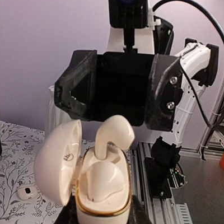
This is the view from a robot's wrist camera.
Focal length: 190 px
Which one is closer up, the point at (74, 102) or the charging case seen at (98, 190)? the charging case seen at (98, 190)
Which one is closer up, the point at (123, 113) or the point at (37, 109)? the point at (123, 113)
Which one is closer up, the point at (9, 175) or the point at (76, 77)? the point at (76, 77)
